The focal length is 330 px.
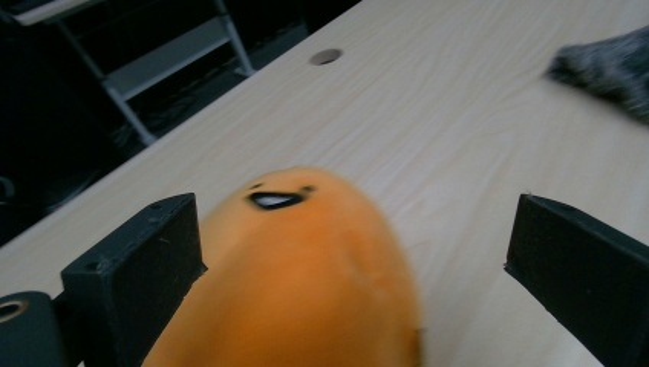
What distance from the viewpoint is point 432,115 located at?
327mm

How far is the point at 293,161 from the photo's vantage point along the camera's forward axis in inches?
13.10

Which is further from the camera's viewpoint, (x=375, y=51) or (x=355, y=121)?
(x=375, y=51)

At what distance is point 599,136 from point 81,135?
176.3 centimetres

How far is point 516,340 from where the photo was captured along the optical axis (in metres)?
0.177

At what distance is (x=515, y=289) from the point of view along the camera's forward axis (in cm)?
19.5

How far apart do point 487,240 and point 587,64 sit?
0.190m

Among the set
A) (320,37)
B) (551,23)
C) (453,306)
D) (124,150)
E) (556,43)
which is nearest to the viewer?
(453,306)

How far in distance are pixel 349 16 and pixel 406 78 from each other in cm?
25.6

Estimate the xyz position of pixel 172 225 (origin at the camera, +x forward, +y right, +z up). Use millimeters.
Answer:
(77, -35, -10)

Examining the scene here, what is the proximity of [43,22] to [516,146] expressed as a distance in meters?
1.925

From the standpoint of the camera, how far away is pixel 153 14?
5.761 feet

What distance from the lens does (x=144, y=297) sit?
0.218 feet

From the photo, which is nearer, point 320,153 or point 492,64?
point 320,153

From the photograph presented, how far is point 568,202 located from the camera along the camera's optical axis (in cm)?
22.5

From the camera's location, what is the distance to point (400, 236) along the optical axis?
241 millimetres

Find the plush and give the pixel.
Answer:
(306,276)

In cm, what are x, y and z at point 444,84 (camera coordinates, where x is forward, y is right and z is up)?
(35.8, 13.0, 10.7)
